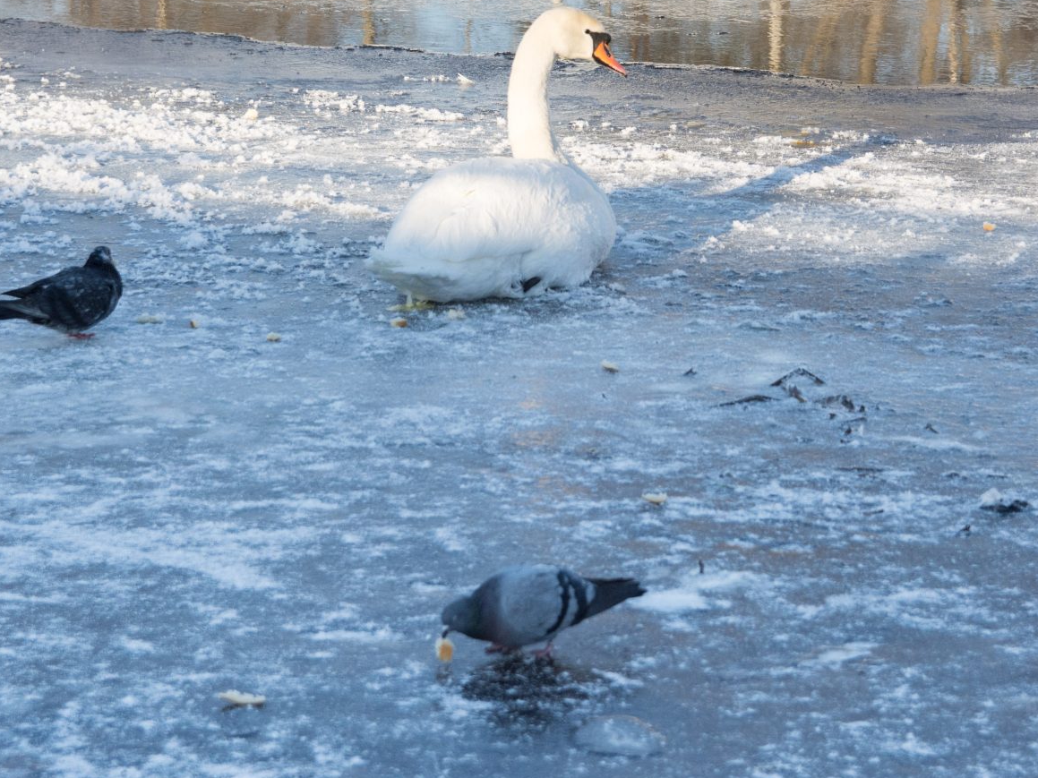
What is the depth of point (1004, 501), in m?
8.945
